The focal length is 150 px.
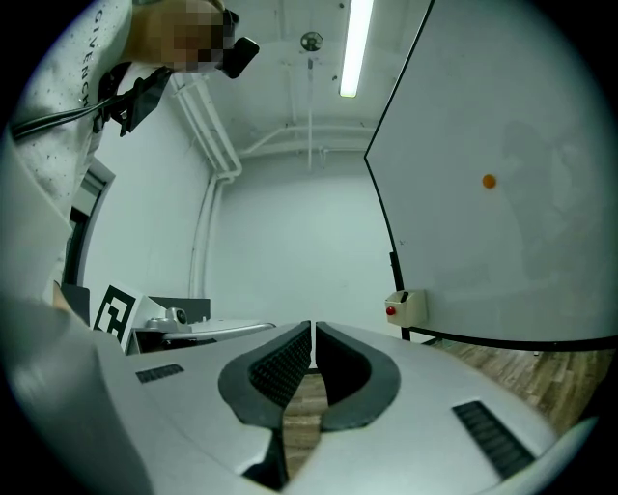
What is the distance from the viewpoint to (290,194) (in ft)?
7.411

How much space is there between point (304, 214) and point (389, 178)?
1619 millimetres

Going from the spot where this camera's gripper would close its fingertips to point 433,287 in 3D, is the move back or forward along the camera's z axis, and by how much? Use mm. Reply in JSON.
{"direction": "forward", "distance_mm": 305}

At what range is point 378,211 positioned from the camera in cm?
220.3

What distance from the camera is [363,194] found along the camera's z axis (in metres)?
2.282

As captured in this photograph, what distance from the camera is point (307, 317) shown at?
1792 millimetres

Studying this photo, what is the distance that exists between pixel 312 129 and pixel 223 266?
256.4 centimetres

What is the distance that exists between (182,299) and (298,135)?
294.3cm

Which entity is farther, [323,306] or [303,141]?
[303,141]

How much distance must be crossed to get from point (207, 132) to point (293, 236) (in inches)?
72.16

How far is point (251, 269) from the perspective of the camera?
195.6 centimetres

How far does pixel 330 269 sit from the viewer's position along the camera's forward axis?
194.8cm

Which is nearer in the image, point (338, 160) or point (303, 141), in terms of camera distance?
point (303, 141)

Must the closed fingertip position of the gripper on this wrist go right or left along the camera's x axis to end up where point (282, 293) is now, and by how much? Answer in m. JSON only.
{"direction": "left", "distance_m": 0.345}

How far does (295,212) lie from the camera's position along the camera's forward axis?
85.57 inches

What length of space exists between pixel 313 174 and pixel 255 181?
3.331ft

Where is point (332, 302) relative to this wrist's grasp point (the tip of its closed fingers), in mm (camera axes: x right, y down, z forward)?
(319, 678, 1733)

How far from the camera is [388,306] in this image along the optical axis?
51.3 cm

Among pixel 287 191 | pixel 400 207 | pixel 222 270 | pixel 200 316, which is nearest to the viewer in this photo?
pixel 400 207

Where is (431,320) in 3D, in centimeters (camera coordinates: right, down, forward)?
(44.2, 26.7, 40.2)

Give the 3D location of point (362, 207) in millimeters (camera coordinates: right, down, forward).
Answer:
(856, -626, 2210)

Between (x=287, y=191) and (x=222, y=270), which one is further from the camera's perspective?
(x=287, y=191)

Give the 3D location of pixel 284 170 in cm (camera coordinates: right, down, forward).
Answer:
(-43.5, -134.5, 239.5)

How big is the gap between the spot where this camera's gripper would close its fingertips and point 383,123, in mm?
924

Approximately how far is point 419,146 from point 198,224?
7.978ft

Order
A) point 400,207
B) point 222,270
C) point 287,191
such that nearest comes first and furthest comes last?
point 400,207 → point 222,270 → point 287,191

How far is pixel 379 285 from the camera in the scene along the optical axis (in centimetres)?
188.7
